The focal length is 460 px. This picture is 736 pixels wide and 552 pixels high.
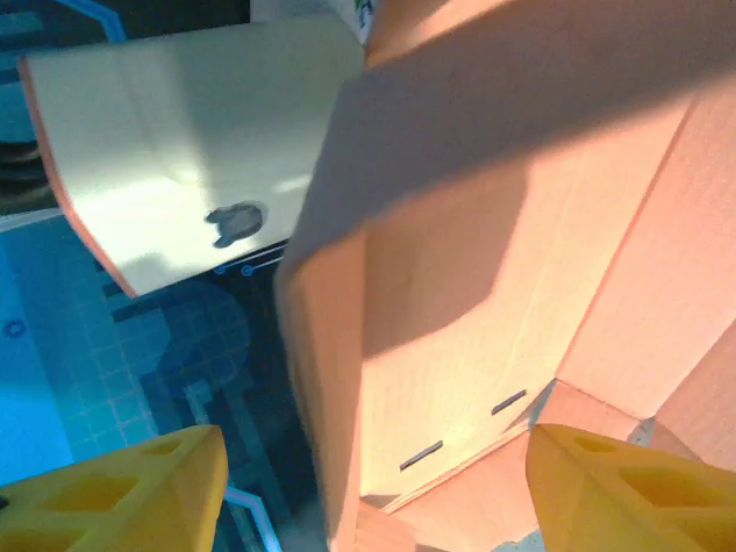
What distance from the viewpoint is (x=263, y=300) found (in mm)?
739

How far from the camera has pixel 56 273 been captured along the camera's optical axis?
2.218 feet

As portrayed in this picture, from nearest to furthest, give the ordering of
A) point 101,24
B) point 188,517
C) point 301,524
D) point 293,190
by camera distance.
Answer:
point 188,517
point 293,190
point 101,24
point 301,524

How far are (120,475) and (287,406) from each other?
2.165 ft

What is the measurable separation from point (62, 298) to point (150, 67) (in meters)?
0.539

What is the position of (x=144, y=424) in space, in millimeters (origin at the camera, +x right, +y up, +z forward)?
(-322, -215, 650)

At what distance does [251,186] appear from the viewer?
0.922 feet

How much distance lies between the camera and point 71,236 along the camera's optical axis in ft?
2.280

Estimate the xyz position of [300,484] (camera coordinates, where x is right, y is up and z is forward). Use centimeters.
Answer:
(-10.1, -31.2, 67.7)

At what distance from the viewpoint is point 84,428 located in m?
0.631

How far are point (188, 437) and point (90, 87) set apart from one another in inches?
9.89

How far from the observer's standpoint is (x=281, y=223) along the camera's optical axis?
330 millimetres

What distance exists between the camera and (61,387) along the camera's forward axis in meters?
0.638

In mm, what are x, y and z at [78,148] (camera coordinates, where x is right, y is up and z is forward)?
(-153, 68, 239)

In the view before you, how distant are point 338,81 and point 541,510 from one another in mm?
275

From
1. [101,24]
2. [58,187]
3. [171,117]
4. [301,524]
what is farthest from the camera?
[301,524]

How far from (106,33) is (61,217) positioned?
0.326 m

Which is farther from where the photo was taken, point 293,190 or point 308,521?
point 308,521

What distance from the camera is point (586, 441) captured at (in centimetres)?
8.1

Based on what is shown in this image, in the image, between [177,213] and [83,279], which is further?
[83,279]

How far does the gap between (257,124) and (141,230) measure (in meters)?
0.092

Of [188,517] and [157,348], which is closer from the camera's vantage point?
[188,517]

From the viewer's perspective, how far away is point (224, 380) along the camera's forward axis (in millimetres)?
692
